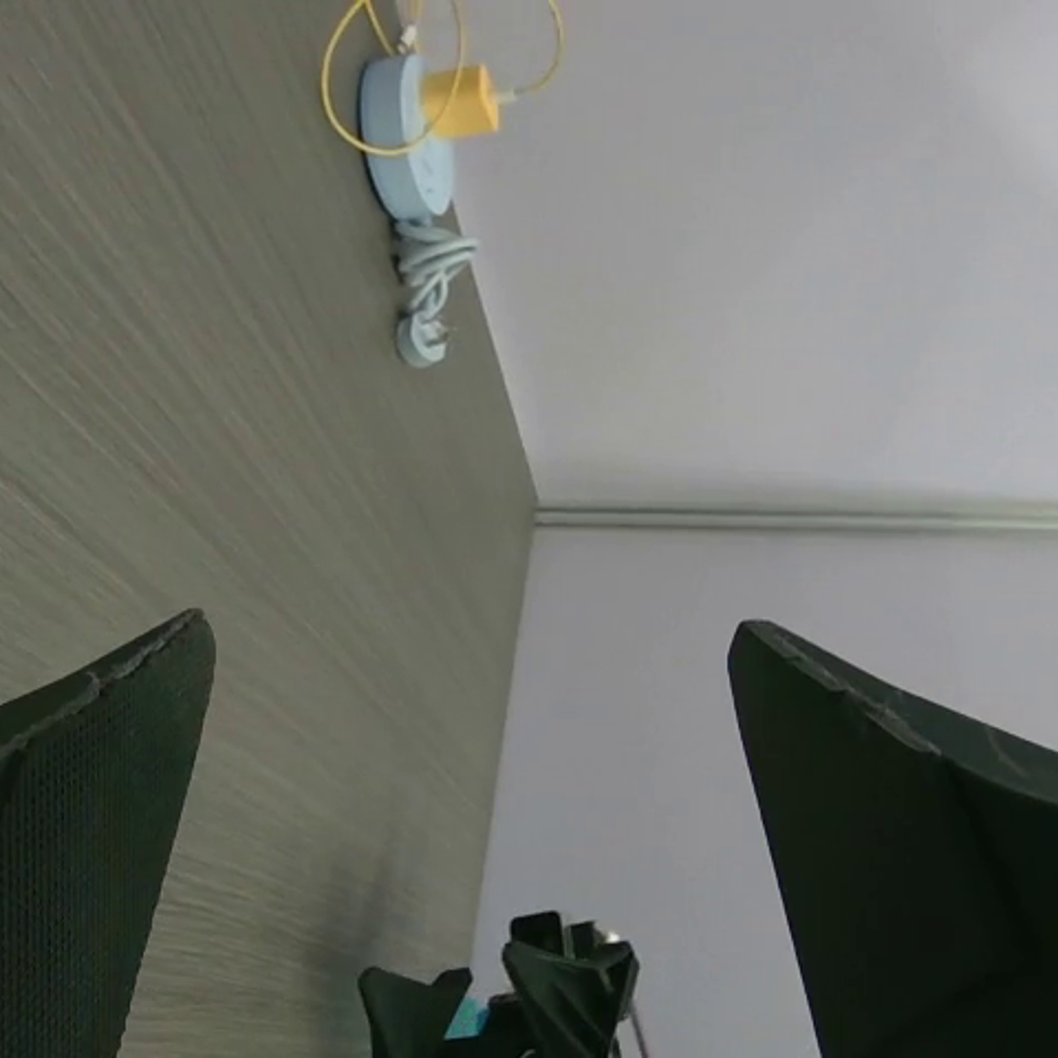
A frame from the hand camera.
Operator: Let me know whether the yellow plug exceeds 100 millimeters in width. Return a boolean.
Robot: False
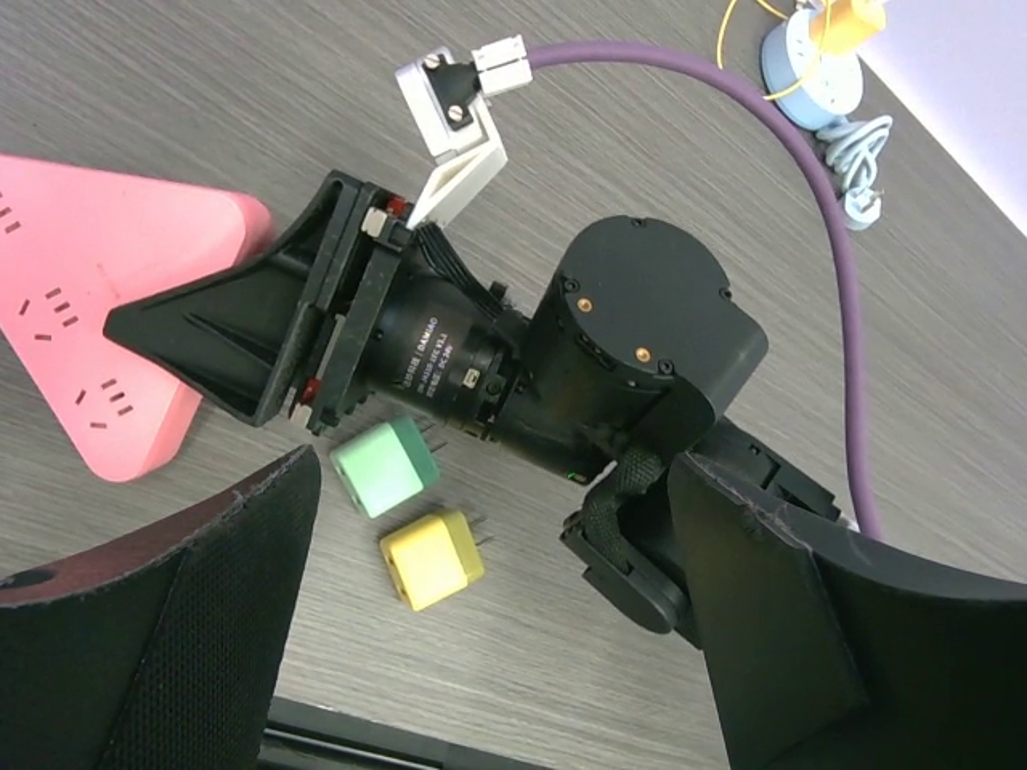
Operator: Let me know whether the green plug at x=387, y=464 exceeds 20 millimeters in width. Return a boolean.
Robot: True
